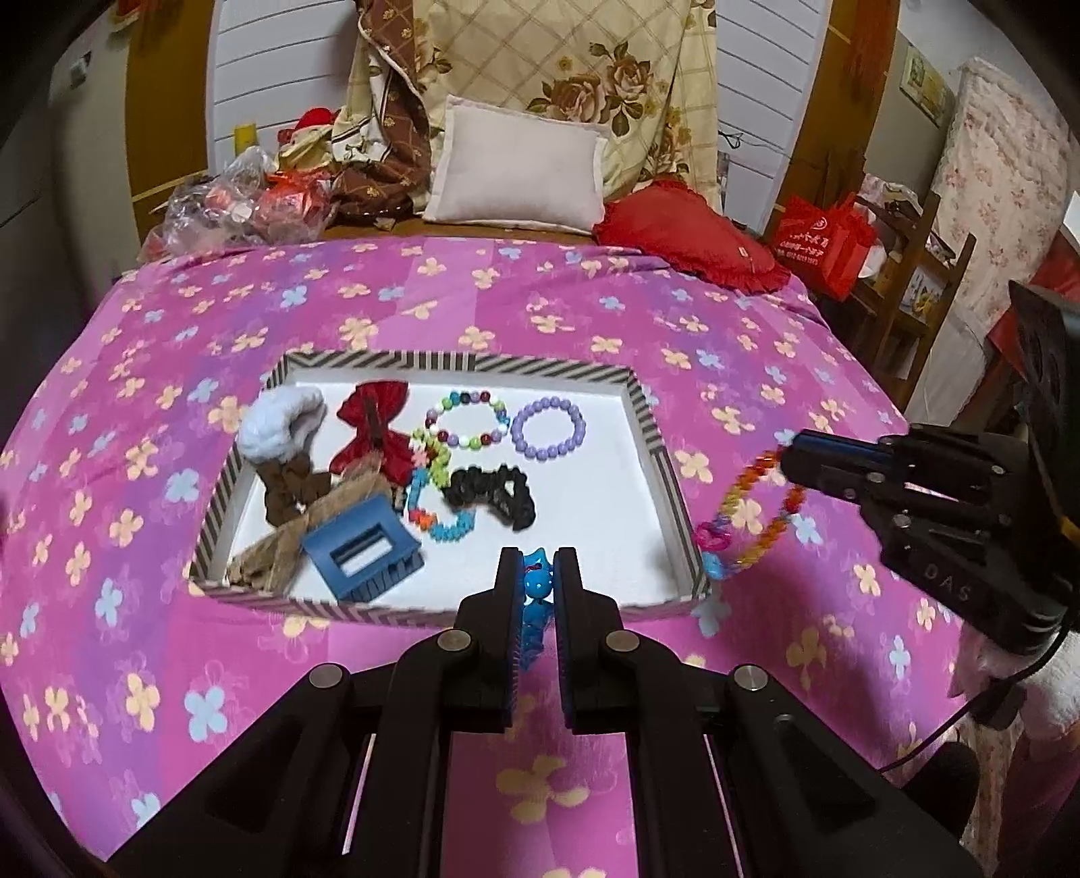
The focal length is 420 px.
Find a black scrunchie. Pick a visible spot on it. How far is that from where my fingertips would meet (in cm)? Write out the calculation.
Where the fingertips would meet: pixel (540, 562), depth ≈ 13.1 cm
Black scrunchie: pixel (470, 485), depth ≈ 27.8 cm
Forward = object depth - fingertip depth = 27.8 - 13.1 = 14.7 cm
Right of the fingertips ≈ -4.7 cm
Down from the fingertips ≈ -1.3 cm
Distance = √(forward² + right² + down²) = √(14.7² + (-4.7)² + (-1.3)²) = 15.5 cm
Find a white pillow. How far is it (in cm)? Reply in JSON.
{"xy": [511, 169], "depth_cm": 76.3}
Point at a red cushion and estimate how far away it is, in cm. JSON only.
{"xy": [665, 217], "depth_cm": 74.1}
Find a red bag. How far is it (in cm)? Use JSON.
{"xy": [823, 245], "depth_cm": 91.7}
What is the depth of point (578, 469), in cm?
33.2
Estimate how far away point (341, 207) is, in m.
0.703
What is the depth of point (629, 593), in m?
0.267
